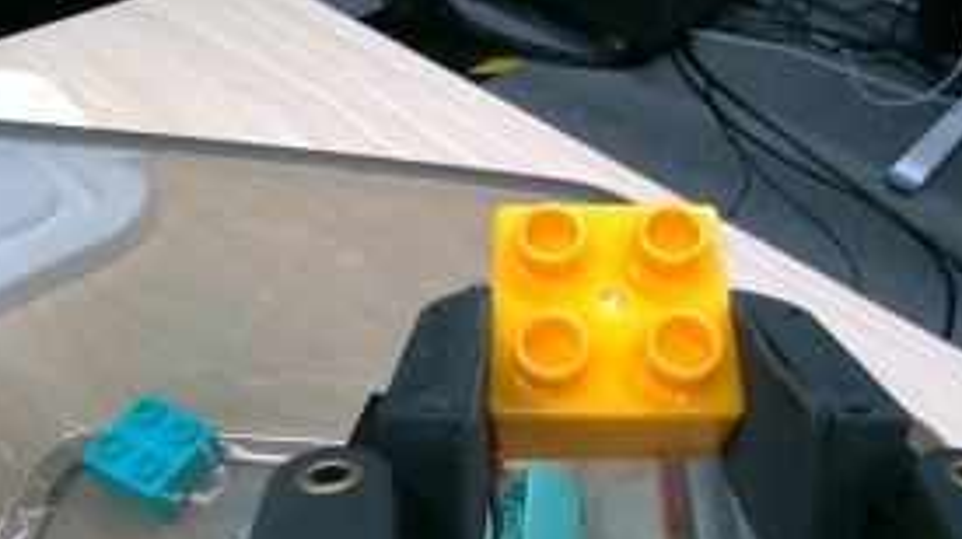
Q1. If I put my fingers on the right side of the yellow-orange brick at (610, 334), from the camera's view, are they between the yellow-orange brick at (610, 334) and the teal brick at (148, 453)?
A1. No.

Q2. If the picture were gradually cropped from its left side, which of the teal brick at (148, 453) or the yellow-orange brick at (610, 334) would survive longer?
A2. The yellow-orange brick.

